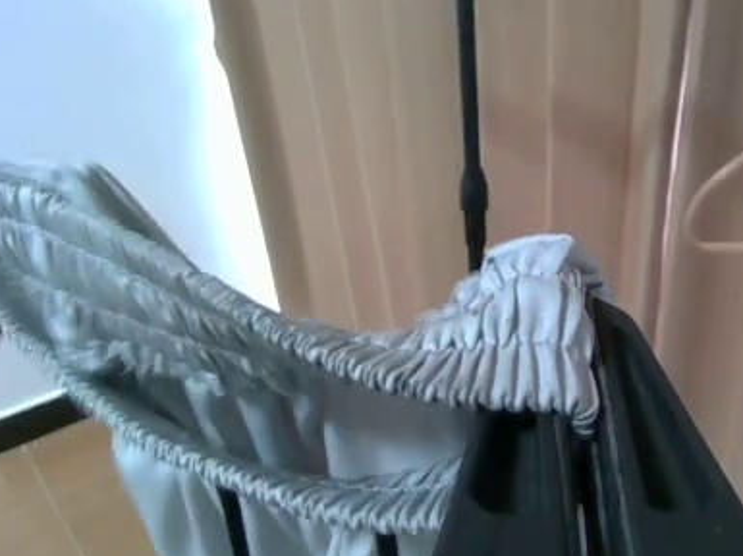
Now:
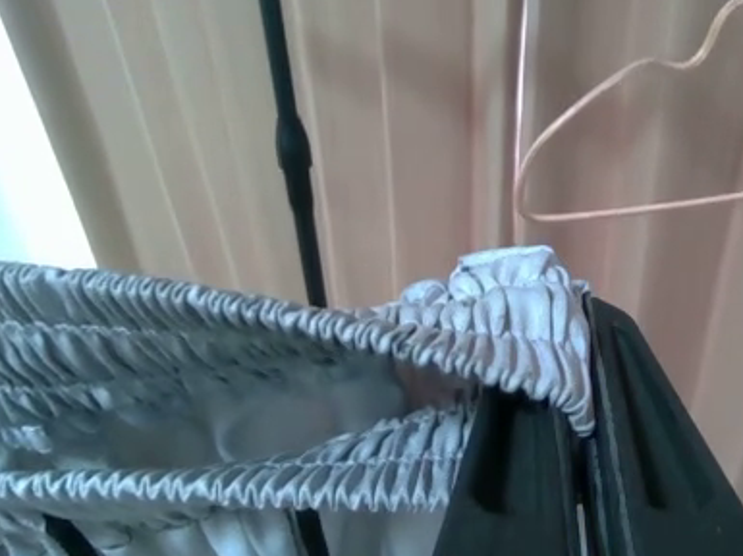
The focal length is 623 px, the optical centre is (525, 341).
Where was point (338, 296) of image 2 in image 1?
hidden
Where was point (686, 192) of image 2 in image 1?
out of view
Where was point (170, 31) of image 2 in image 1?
[367, 100]
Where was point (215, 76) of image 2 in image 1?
[401, 136]
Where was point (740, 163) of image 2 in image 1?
out of view
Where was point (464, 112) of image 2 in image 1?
[621, 167]
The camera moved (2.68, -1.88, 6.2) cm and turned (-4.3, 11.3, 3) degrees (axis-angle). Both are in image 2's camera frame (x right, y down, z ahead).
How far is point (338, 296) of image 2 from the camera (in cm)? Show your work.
In image 1: hidden, so can't triangulate
Depth: about 106.7 cm
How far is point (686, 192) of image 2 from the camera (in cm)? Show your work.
In image 1: out of view, so can't triangulate
Depth: about 71.6 cm
